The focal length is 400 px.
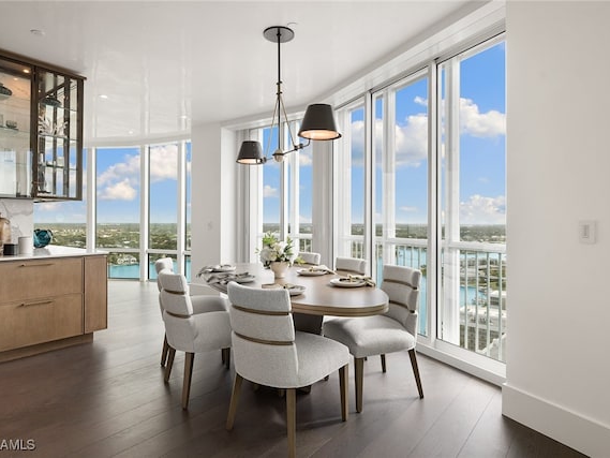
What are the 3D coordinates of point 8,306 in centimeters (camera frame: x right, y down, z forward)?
(-252, 66, 343)

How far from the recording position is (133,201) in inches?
325

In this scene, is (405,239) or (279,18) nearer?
(279,18)

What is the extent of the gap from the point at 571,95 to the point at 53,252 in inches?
174

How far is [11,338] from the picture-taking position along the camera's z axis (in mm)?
3454

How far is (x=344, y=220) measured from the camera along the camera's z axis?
5.17 metres

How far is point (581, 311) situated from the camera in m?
2.14

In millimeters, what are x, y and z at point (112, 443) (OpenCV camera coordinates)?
(-1042, 1157, 2184)

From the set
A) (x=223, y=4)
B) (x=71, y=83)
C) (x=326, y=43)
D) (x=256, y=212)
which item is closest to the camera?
(x=223, y=4)

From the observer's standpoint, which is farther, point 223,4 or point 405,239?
point 405,239

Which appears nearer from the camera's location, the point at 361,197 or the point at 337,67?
the point at 337,67

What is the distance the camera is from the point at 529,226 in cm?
244

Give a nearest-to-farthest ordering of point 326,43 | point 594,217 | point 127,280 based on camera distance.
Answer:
1. point 594,217
2. point 326,43
3. point 127,280

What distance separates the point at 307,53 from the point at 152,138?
4.97m

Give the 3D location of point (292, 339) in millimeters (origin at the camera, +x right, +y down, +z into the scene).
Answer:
(-66, 564, 2068)

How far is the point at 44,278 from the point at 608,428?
4.25 metres

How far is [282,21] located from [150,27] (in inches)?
42.1

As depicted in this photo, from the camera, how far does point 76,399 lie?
8.97 feet

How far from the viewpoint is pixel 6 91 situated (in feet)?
12.2

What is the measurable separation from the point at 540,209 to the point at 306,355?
160 cm

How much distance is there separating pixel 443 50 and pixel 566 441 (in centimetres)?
299

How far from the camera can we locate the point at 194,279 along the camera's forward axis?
6939 mm

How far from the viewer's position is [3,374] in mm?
3198
